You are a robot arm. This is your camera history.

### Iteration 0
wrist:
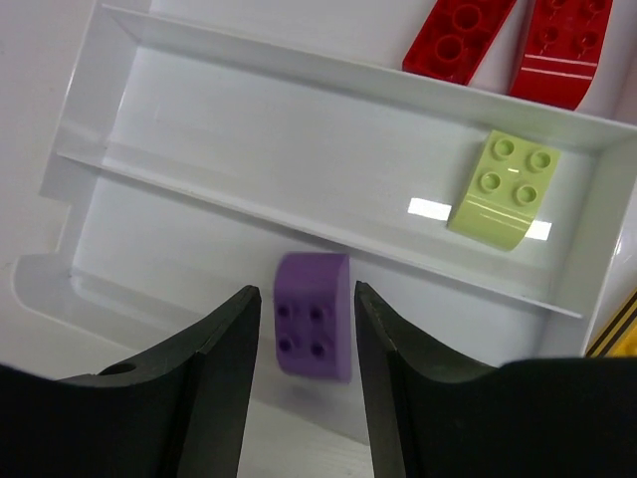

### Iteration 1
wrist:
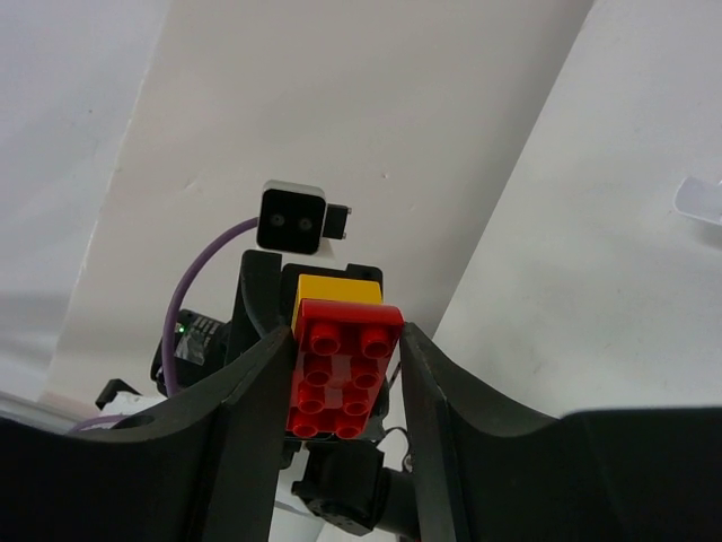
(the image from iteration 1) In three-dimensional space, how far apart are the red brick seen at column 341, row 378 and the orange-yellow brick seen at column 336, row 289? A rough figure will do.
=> ~3 centimetres
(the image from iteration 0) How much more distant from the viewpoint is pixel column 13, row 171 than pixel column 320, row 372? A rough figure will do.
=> ~7 centimetres
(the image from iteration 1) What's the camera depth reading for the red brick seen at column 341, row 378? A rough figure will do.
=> ~15 centimetres
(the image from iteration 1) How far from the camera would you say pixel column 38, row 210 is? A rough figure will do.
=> ~73 centimetres
